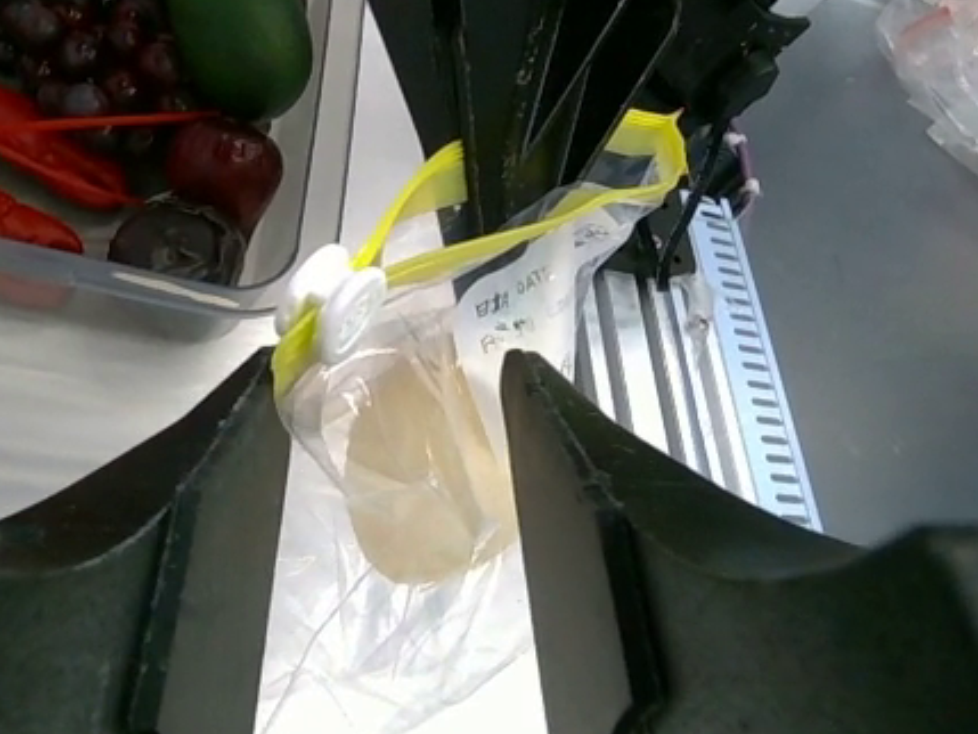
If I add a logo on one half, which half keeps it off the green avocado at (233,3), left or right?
right
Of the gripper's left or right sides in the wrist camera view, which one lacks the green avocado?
right
